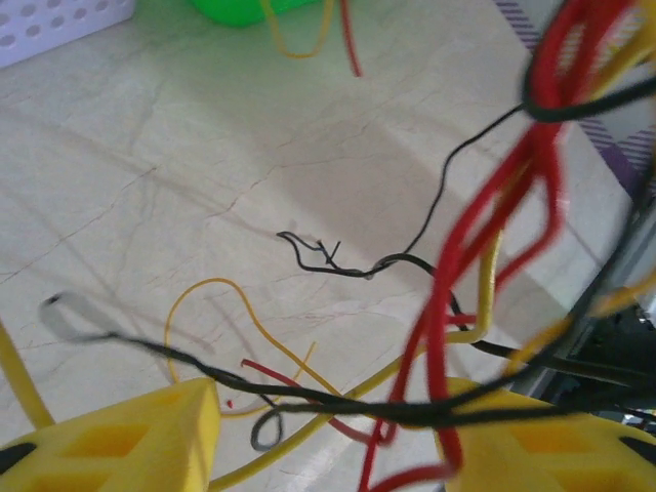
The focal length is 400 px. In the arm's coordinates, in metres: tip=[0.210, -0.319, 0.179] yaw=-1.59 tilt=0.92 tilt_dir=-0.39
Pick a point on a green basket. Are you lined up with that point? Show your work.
Green basket: at (238, 14)
Where the gripper would land if lowered straight down: (204, 406)
Gap right in the picture ≈ -0.007 m (measured in the arm's xy plane; from this camera angle, the point appears right of the landing spot)
Gap up in the picture ≈ 0.271 m
Picture right, in the arm's axes = (cos(yaw), sin(yaw)) = (cos(-1.59), sin(-1.59)) = (-0.019, -1.000)
Picture up, in the arm's axes = (-sin(yaw), cos(yaw)) = (1.000, -0.019)
Move = gap right × picture right + gap up × picture up = -0.007 × (-0.019, -1.000) + 0.271 × (1.000, -0.019) = (0.271, 0.002) m
New position = tip + move = (0.210, -0.319) + (0.271, 0.002) = (0.481, -0.317) m
Distance to move = √(0.271² + 0.002²) = 0.271 m
Lined up (within 0.02 m)? 0.271 ≥ 0.02, so no
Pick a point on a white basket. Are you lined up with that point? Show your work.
White basket: at (35, 26)
Where the gripper would land if lowered straight down: (204, 406)
Gap right in the picture ≈ -0.118 m
Gap up in the picture ≈ 0.199 m
Picture right, in the arm's axes = (cos(yaw), sin(yaw)) = (cos(-1.59), sin(-1.59)) = (-0.019, -1.000)
Picture up, in the arm's axes = (-sin(yaw), cos(yaw)) = (1.000, -0.019)
Move = gap right × picture right + gap up × picture up = -0.118 × (-0.019, -1.000) + 0.199 × (1.000, -0.019) = (0.201, 0.114) m
New position = tip + move = (0.210, -0.319) + (0.201, 0.114) = (0.411, -0.205) m
Distance to move = √(0.201² + 0.114²) = 0.231 m
Lined up (within 0.02 m)? 0.231 ≥ 0.02, so no
